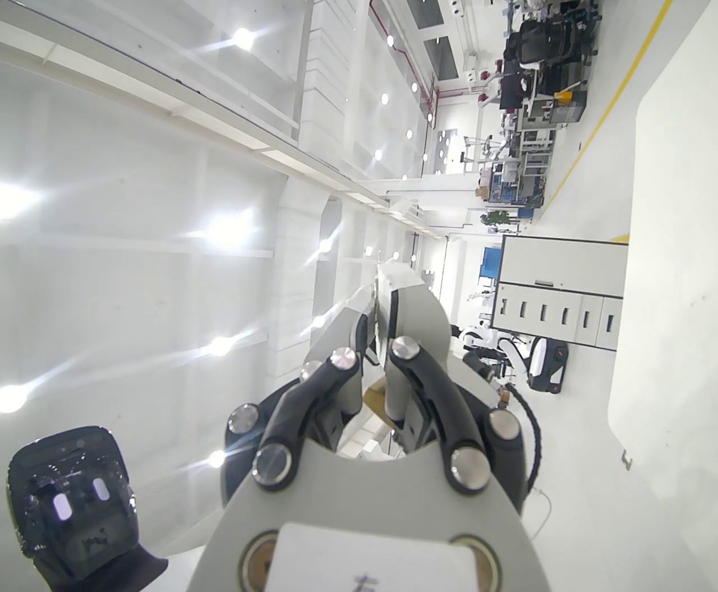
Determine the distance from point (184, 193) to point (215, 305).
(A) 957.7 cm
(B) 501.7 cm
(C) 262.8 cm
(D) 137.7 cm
D
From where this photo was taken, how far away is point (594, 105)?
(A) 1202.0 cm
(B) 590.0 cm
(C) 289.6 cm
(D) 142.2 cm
C
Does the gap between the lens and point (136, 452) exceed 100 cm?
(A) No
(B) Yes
B
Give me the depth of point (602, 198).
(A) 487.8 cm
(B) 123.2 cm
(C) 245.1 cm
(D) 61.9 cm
C
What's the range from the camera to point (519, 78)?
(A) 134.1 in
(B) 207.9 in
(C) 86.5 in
A
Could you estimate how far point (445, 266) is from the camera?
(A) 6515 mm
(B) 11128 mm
A
